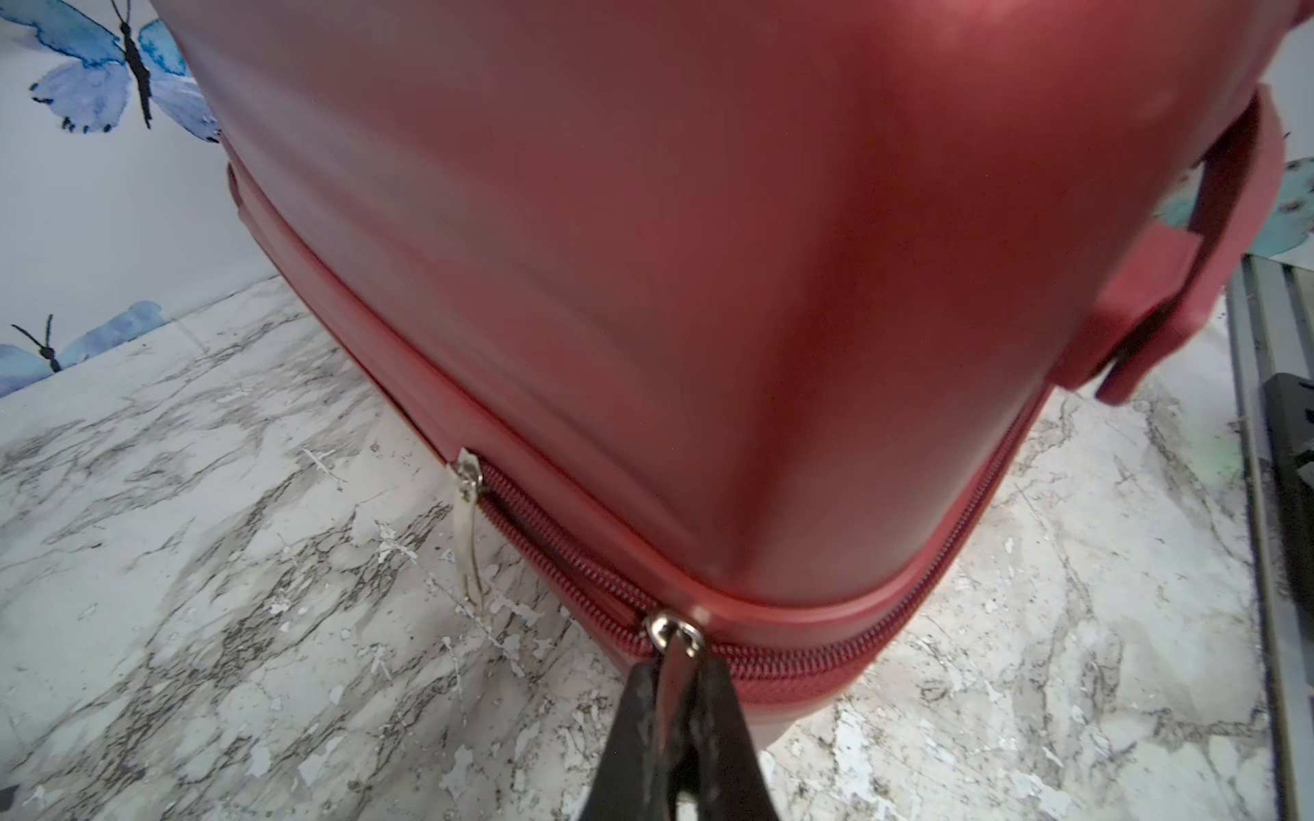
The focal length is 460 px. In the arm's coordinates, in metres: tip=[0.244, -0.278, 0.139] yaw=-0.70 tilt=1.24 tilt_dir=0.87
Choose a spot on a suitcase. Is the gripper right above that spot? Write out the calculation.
Suitcase: pixel (723, 263)
Going straight down, the gripper lands at: (666, 787)
Error right in the image ≈ 0.007 m
Error up in the image ≈ 0.018 m
Image right, in the arm's axes = (cos(yaw), sin(yaw)) = (cos(-0.70), sin(-0.70)) = (0.765, -0.644)
Image up, in the arm's axes = (-sin(yaw), cos(yaw)) = (0.644, 0.765)
Move = error right · image right + error up · image up = 0.007 · (0.765, -0.644) + 0.018 · (0.644, 0.765) = (0.017, 0.009) m
Goal = tip + move = (0.244, -0.278) + (0.017, 0.009) = (0.261, -0.269) m
Distance to move = √(0.017² + 0.009²) = 0.019 m
Lined up (within 0.02 m)? 0.019 < 0.02, so yes
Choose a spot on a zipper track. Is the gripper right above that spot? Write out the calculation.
Zipper track: pixel (517, 517)
Going straight down, the gripper lands at: (666, 787)
Error right in the image ≈ -0.042 m
Error up in the image ≈ 0.042 m
Image right, in the arm's axes = (cos(yaw), sin(yaw)) = (cos(-0.70), sin(-0.70)) = (0.765, -0.644)
Image up, in the arm's axes = (-sin(yaw), cos(yaw)) = (0.644, 0.765)
Move = error right · image right + error up · image up = -0.042 · (0.765, -0.644) + 0.042 · (0.644, 0.765) = (-0.005, 0.059) m
Goal = tip + move = (0.244, -0.278) + (-0.005, 0.059) = (0.239, -0.219) m
Distance to move = √((-0.005)² + 0.059²) = 0.059 m
Lined up (within 0.02 m)? 0.059 ≥ 0.02, so no
